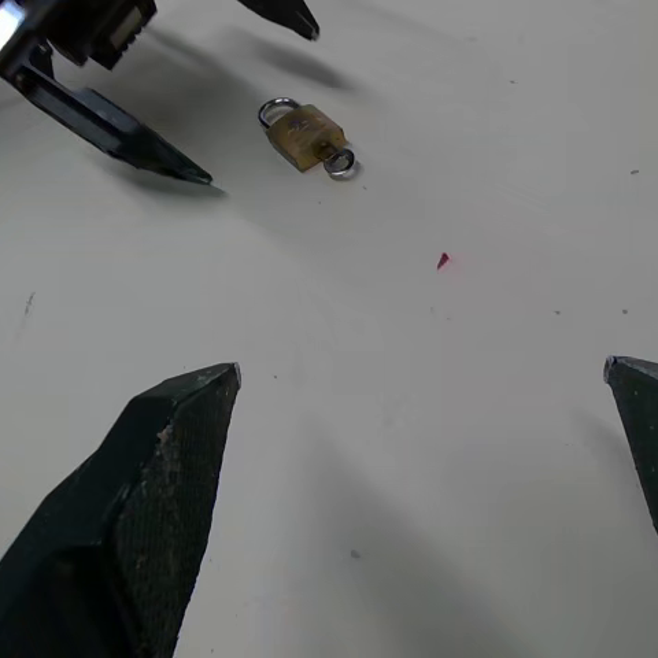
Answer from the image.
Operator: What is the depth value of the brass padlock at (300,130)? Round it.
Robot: ~22cm
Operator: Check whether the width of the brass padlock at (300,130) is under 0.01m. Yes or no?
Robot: no
